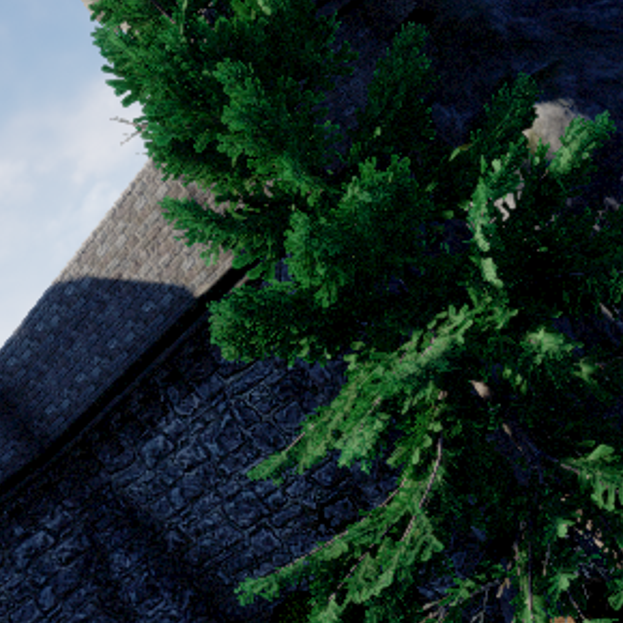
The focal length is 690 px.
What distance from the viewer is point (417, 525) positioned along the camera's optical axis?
5.31m

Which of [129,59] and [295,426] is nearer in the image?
[129,59]

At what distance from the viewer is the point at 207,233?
7489 millimetres

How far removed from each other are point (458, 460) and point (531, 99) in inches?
132

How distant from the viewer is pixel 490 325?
576cm

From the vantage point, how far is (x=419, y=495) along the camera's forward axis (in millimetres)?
5665

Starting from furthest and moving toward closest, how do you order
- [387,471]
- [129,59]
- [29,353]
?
[29,353], [387,471], [129,59]

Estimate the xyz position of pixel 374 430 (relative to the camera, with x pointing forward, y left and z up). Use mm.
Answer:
(5542, -512, -1000)

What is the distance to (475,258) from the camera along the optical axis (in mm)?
5530

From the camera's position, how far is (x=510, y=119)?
6.71m

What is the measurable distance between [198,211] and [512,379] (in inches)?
151

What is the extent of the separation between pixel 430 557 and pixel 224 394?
1021cm

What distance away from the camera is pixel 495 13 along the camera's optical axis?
13020mm

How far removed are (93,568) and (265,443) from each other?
21.7 feet

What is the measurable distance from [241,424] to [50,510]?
6493 mm

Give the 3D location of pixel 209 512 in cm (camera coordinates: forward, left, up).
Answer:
(1611, 248, -493)

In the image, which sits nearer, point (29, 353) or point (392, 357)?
point (392, 357)

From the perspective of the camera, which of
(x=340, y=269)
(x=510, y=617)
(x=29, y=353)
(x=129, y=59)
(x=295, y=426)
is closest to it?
(x=340, y=269)

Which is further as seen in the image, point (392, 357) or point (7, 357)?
point (7, 357)

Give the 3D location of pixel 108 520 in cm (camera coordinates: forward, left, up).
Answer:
(1717, 529, -551)

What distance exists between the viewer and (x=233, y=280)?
13.5 m

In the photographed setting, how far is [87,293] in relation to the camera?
15057 millimetres

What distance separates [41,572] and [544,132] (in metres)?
15.5
